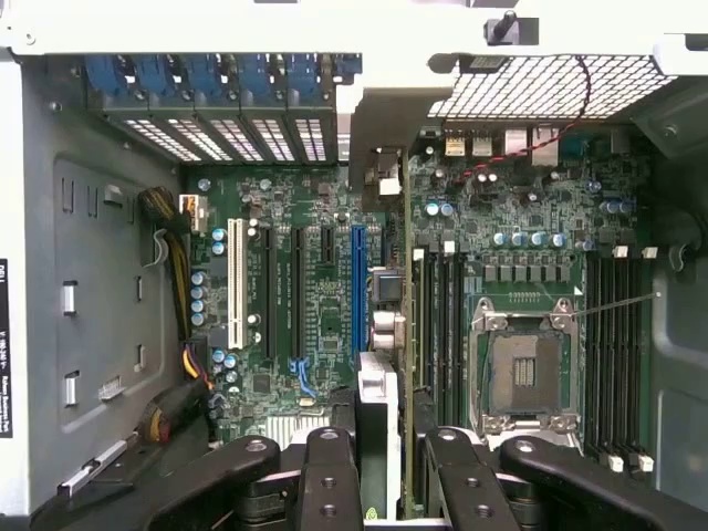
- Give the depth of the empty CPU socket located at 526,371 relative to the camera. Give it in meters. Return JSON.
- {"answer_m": 0.301}
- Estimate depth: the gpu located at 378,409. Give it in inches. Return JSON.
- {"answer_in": 4.9}
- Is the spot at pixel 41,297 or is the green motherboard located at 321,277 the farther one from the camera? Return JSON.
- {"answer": "green motherboard located at 321,277"}
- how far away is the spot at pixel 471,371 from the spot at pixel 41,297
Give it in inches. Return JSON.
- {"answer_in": 9.8}
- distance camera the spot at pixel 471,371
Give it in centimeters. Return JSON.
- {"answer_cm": 30.1}
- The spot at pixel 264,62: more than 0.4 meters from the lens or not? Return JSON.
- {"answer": false}
